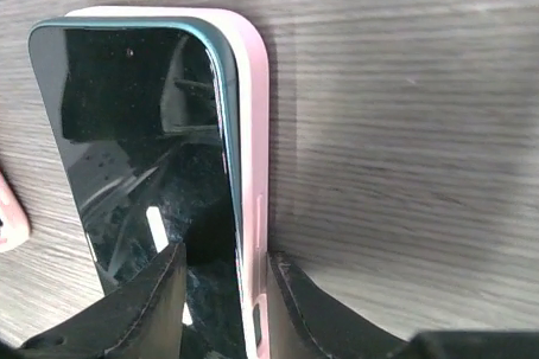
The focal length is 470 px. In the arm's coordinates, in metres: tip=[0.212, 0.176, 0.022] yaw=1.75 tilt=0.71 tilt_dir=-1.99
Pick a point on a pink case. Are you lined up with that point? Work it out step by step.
Pink case: at (246, 42)
Going straight down, the gripper lands at: (224, 260)
Error right in the picture ≈ 0.007 m
Error up in the picture ≈ 0.069 m
Picture right, in the arm's axes = (cos(yaw), sin(yaw)) = (cos(1.75), sin(1.75)) = (-0.178, 0.984)
Picture up, in the arm's axes = (-sin(yaw), cos(yaw)) = (-0.984, -0.178)
Move = error right · picture right + error up · picture up = 0.007 · (-0.178, 0.984) + 0.069 · (-0.984, -0.178) = (-0.069, -0.005) m
New position = tip + move = (0.212, 0.176) + (-0.069, -0.005) = (0.143, 0.171) m
Distance to move = √((-0.069)² + (-0.005)²) = 0.069 m
Lined up (within 0.02 m)? 0.069 ≥ 0.02, so no
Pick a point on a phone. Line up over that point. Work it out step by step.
Phone: at (156, 91)
Going straight down, the gripper lands at: (224, 260)
Error right in the picture ≈ -0.014 m
Error up in the picture ≈ 0.055 m
Picture right, in the arm's axes = (cos(yaw), sin(yaw)) = (cos(1.75), sin(1.75)) = (-0.178, 0.984)
Picture up, in the arm's axes = (-sin(yaw), cos(yaw)) = (-0.984, -0.178)
Move = error right · picture right + error up · picture up = -0.014 · (-0.178, 0.984) + 0.055 · (-0.984, -0.178) = (-0.052, -0.024) m
New position = tip + move = (0.212, 0.176) + (-0.052, -0.024) = (0.160, 0.152) m
Distance to move = √((-0.052)² + (-0.024)²) = 0.057 m
Lined up already (within 0.02 m)? 0.057 ≥ 0.02, so no
